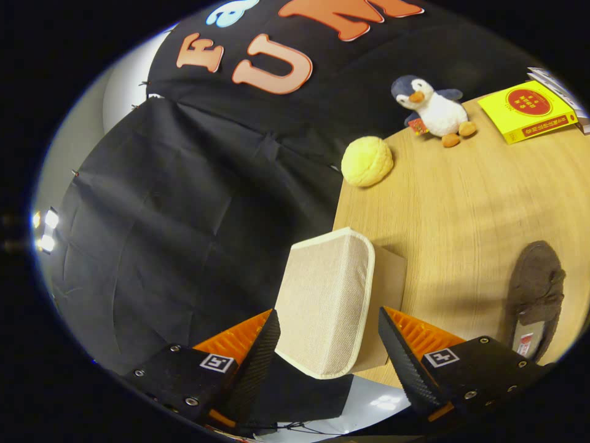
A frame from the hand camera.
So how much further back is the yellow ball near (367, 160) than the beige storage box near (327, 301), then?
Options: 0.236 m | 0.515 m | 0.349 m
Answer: 0.236 m
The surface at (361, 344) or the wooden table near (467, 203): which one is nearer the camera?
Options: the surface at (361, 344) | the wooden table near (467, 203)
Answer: the surface at (361, 344)
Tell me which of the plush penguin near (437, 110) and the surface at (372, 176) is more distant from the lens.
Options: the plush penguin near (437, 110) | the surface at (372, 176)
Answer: the surface at (372, 176)
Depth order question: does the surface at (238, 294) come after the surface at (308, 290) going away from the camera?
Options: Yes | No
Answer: Yes
